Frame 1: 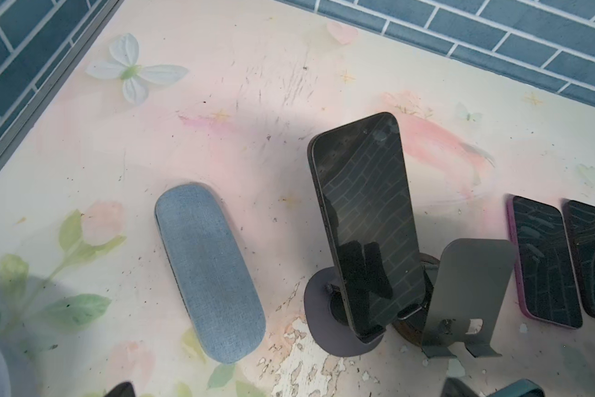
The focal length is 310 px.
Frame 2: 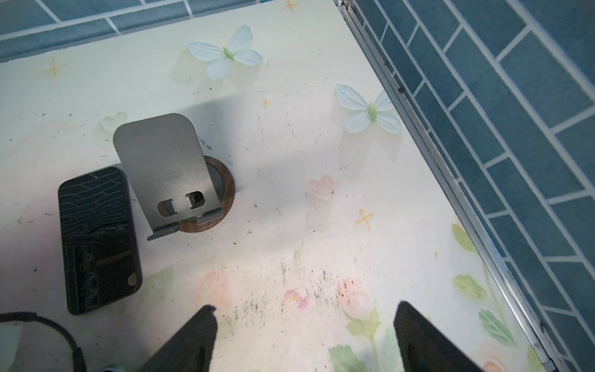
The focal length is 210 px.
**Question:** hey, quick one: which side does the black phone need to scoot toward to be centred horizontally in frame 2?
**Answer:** right

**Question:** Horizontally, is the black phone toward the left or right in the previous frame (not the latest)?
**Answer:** right

